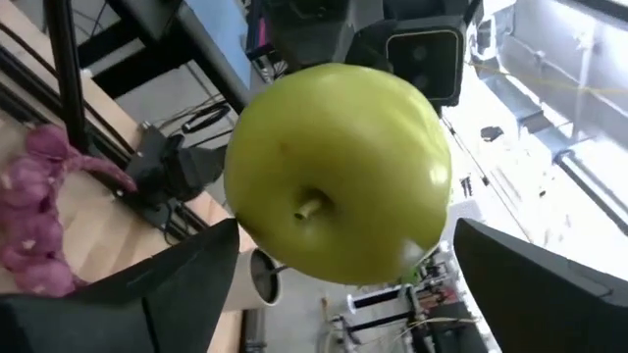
[INFO] point (259,284) vs point (345,103) nearer: point (345,103)
[INFO] point (324,169) distance from lens (centimetres): 8.9
[INFO] measured depth of point (558,283) (centimetres): 6.5
[INFO] lens-to-point (322,166) distance (centimetres): 8.9
